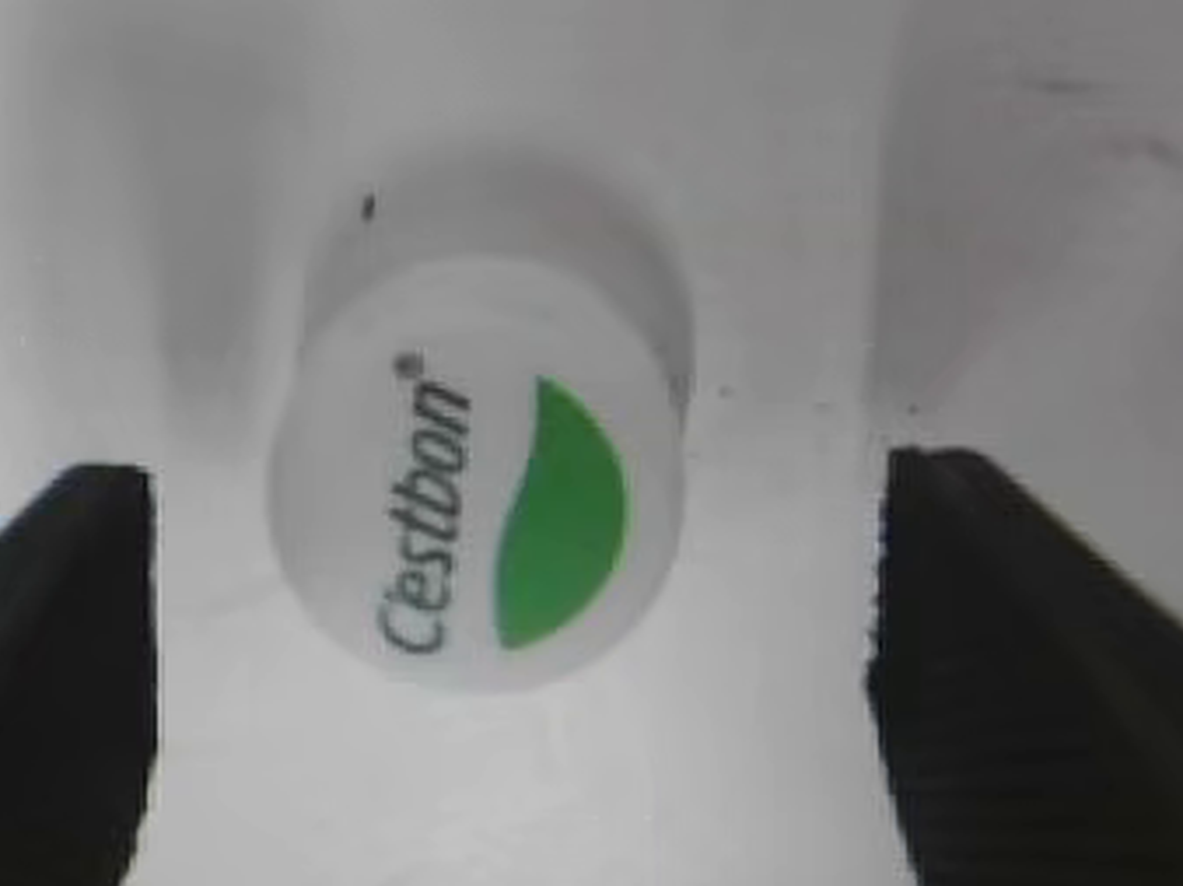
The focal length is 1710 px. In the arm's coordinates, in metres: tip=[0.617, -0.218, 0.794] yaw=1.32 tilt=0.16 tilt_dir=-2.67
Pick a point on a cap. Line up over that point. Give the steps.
Cap: pixel (477, 453)
Spot straight below the gripper: (525, 553)
Offset right in the image ≈ -0.003 m
Offset up in the image ≈ 0.008 m
Image right, in the arm's axes = (cos(yaw), sin(yaw)) = (cos(1.32), sin(1.32)) = (0.248, 0.969)
Image up, in the arm's axes = (-sin(yaw), cos(yaw)) = (-0.969, 0.248)
Move = offset right · image right + offset up · image up = -0.003 · (0.248, 0.969) + 0.008 · (-0.969, 0.248) = (-0.008, -0.001) m
Goal = tip + move = (0.617, -0.218) + (-0.008, -0.001) = (0.609, -0.219) m
Length of the move = √((-0.008)² + (-0.001)²) = 0.008 m
Lined up to begin with (within 0.02 m)? 0.008 < 0.02, so yes
